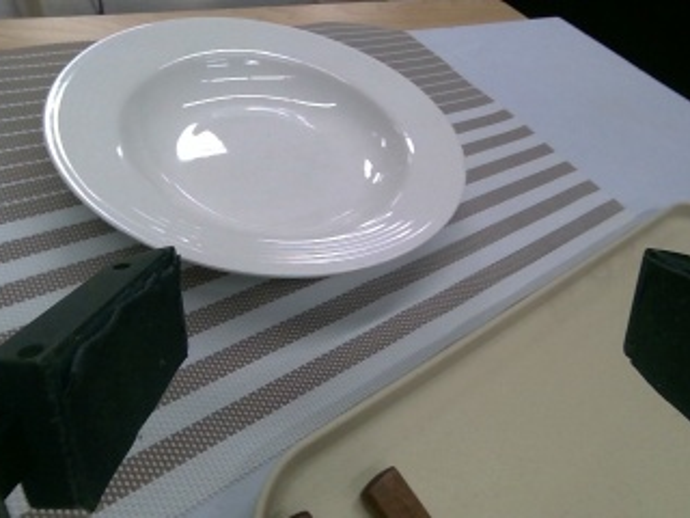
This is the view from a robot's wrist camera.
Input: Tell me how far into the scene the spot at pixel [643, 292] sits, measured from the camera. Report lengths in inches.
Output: approximately 3.3 inches
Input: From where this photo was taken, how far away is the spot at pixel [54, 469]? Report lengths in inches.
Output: approximately 2.4 inches
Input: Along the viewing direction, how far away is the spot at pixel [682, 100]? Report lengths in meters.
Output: approximately 0.494 meters
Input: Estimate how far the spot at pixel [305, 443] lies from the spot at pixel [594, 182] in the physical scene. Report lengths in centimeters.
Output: approximately 30.1 centimeters
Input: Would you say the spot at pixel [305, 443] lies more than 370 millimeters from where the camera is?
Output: no
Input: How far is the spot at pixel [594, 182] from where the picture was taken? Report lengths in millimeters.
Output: approximately 349 millimeters
